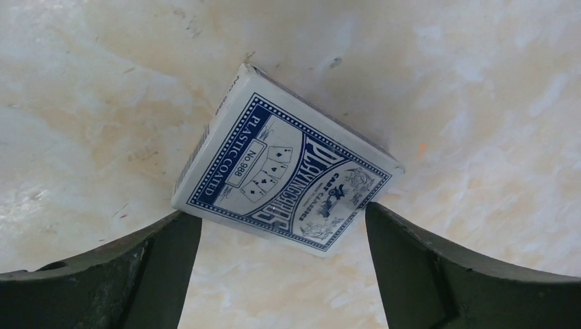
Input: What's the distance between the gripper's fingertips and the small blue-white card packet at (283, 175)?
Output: 0.028 meters
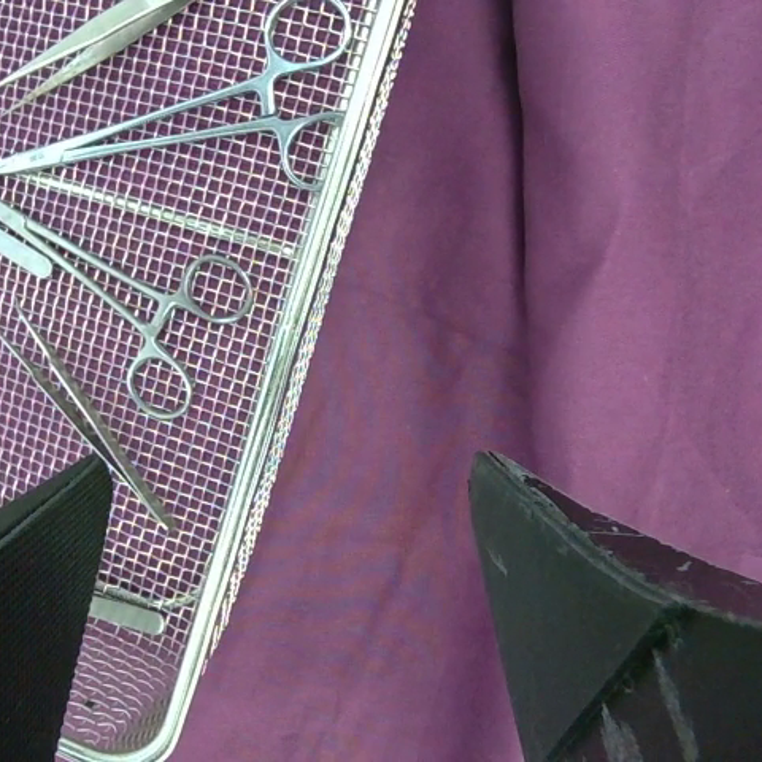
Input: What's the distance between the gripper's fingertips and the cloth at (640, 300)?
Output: 0.139 meters
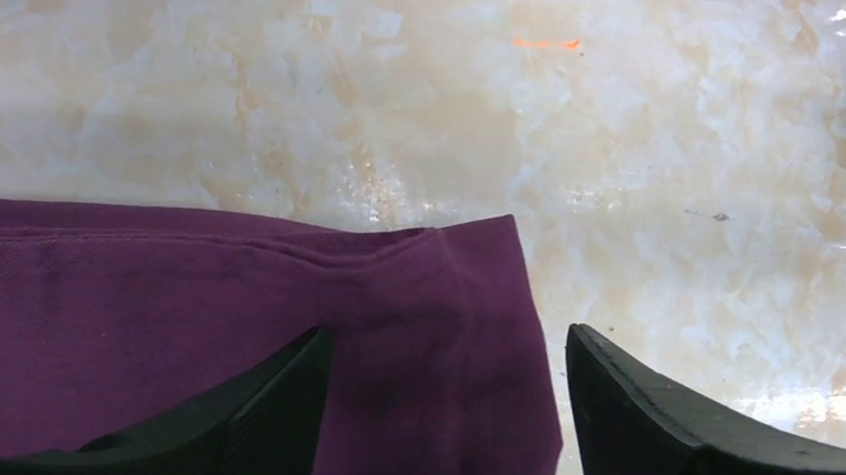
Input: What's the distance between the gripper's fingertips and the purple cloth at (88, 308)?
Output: 0.090 meters
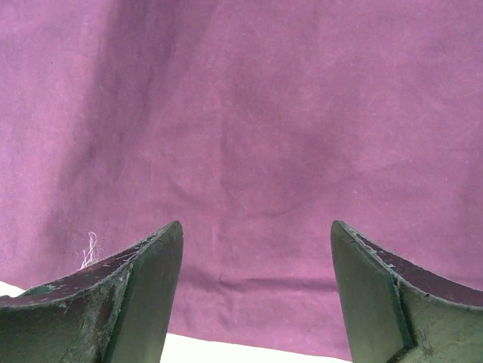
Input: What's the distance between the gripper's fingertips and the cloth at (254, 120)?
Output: 0.130 meters
